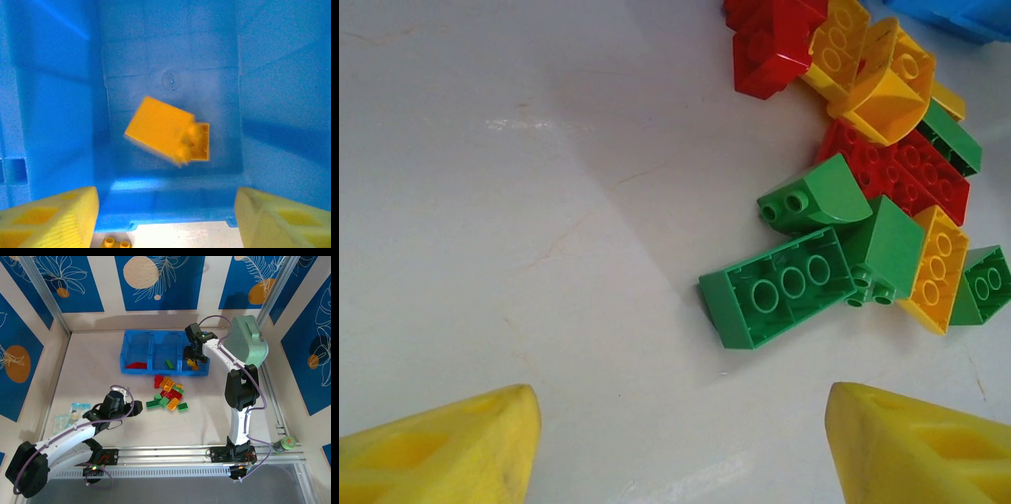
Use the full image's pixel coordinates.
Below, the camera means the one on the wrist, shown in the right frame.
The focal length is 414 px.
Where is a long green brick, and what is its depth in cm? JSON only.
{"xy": [780, 289], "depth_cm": 16.4}
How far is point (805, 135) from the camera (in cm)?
21.9
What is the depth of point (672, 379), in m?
0.159
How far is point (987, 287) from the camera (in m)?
0.232
